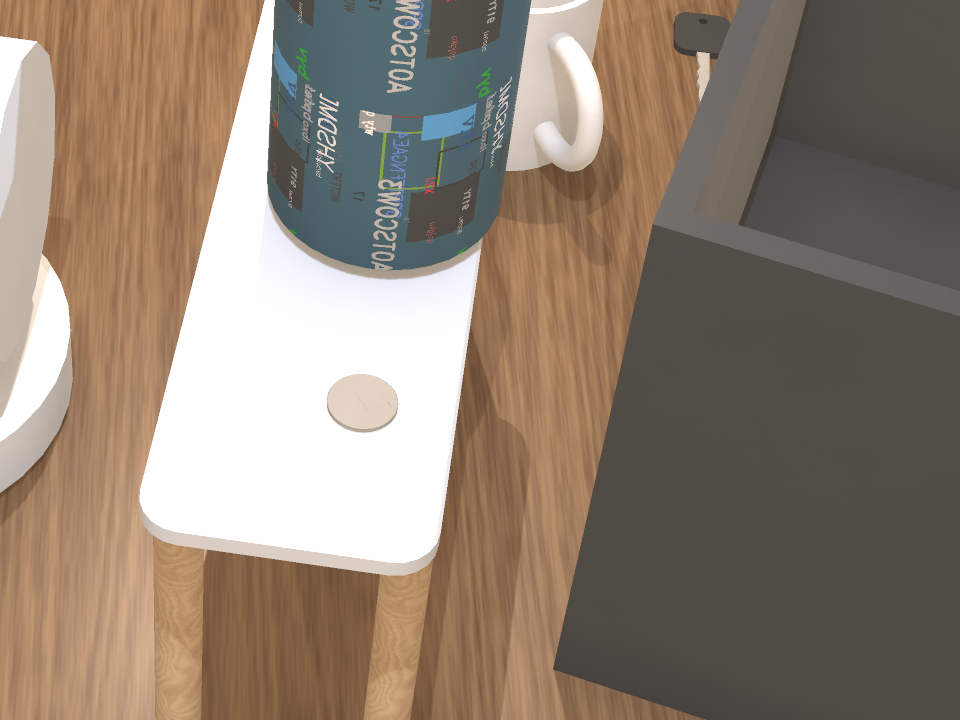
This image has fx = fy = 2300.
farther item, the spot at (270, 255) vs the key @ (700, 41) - The key @ (700, 41).
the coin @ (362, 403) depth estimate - 66 centimeters.
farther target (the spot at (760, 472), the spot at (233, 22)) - The spot at (233, 22).
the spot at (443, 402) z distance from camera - 67 centimeters.
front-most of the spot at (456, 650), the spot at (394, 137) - The spot at (394, 137).
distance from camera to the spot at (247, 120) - 73 centimeters.
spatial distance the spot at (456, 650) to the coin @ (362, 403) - 16 centimeters.
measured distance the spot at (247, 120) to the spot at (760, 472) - 20 centimeters.
